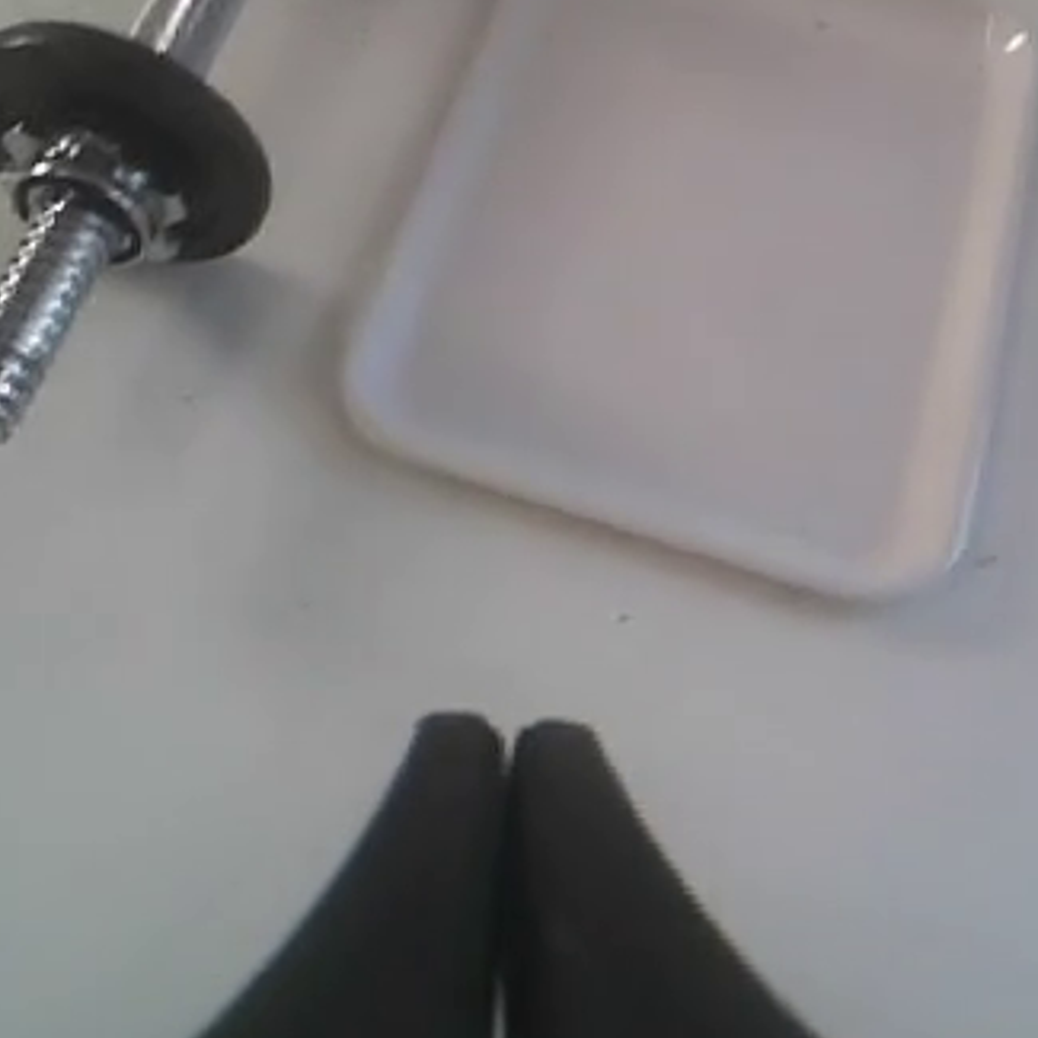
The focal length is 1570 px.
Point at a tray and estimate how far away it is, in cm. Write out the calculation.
Pixel: (723, 225)
Edge pixels: (433, 161), (1003, 328)
Size in pixels = sqrt((1003 - 433)^2 + (328 - 161)^2) = 594 px
Real size: about 20.3 cm
Distance = focal length * real size / size in pixels = 1570 * 20.3 / 594 = 53.7 cm
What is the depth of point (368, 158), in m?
0.557
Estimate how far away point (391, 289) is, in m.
0.523
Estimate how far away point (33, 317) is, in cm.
41.8
